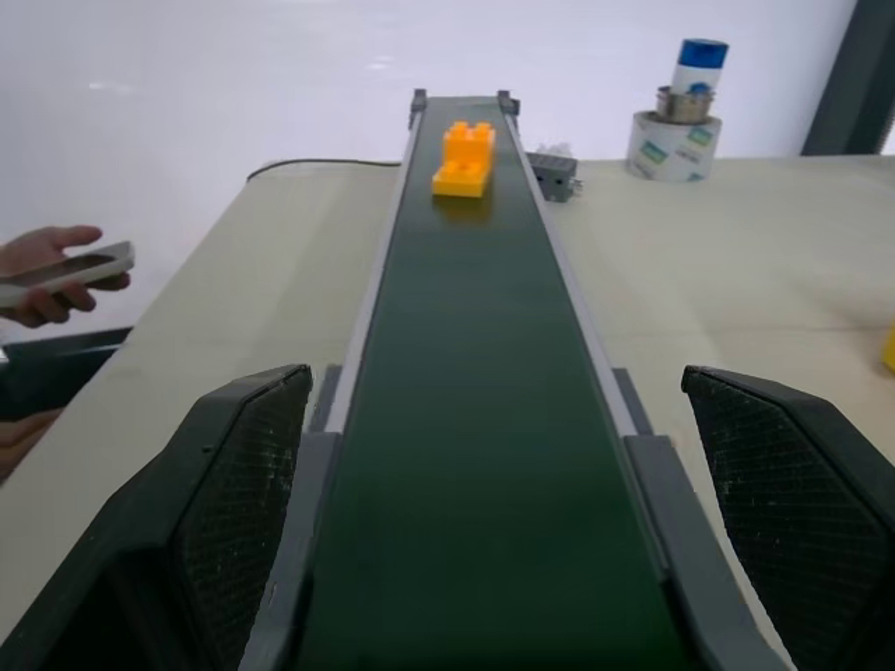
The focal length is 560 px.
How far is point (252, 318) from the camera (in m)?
0.364
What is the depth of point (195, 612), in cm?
6.0
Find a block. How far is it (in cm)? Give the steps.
Location: (464, 174)
Edge pixels: (444, 157), (491, 162)
Size in the image = sqrt((491 - 444)**2 + (162 - 157)**2) = 47 px
True size ~ 2.8 cm
Depth = focal length * true size / size in the image = 560 * 2.8 / 47 = 33.4 cm
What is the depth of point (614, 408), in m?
0.157
